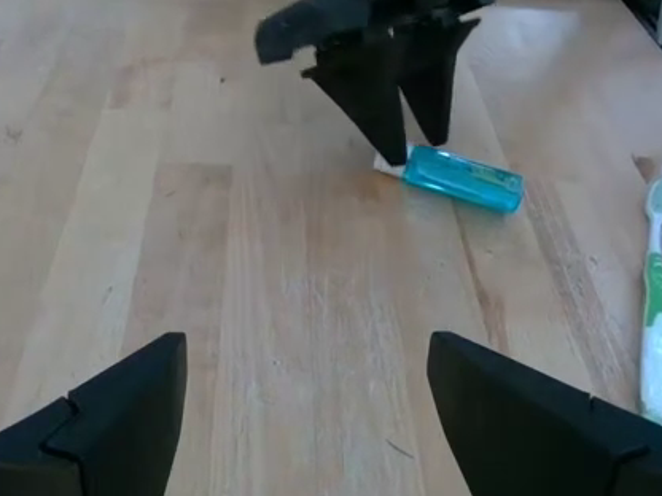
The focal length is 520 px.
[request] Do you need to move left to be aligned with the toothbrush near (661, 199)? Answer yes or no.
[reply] No.
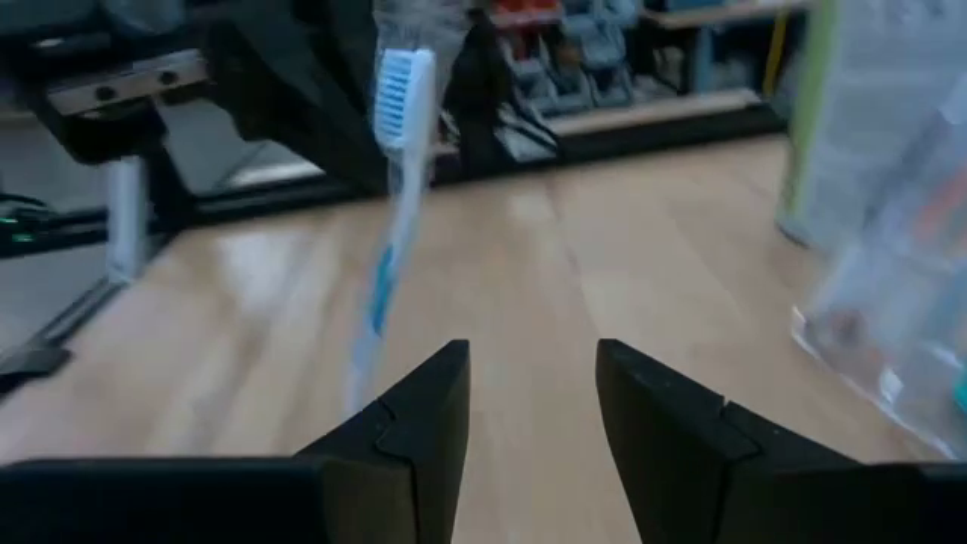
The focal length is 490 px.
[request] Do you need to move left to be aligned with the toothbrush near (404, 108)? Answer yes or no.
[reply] Yes.
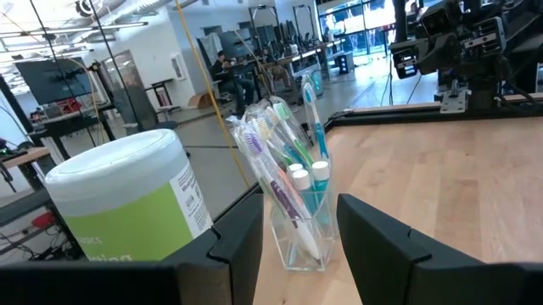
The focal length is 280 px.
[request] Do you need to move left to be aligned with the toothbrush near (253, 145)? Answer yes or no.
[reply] Yes.
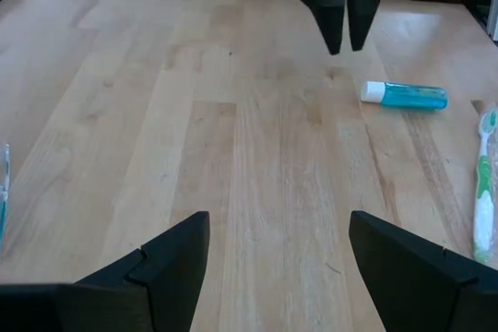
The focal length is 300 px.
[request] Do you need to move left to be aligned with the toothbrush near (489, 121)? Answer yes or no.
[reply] No.
